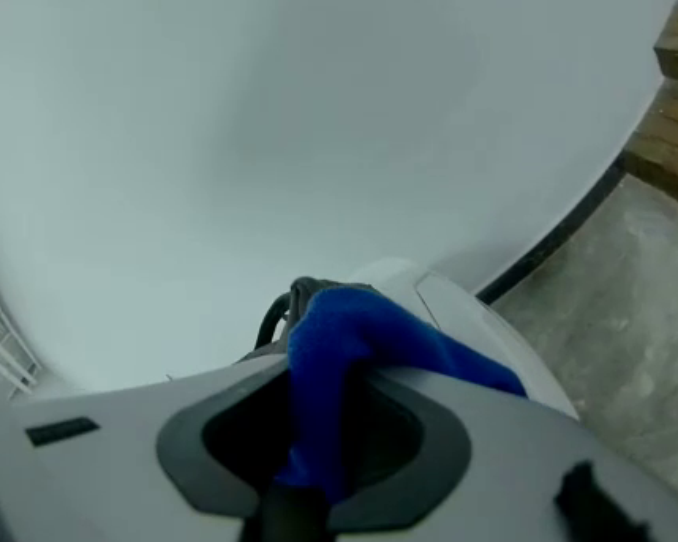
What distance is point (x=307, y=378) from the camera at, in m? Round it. About 0.09 metres
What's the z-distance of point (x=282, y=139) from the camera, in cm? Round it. About 44 centimetres
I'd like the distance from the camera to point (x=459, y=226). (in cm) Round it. About 59 centimetres
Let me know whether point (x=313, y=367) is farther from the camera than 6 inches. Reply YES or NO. NO
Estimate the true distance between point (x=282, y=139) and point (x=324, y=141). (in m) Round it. About 0.09 metres
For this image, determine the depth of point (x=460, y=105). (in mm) About 404 millimetres
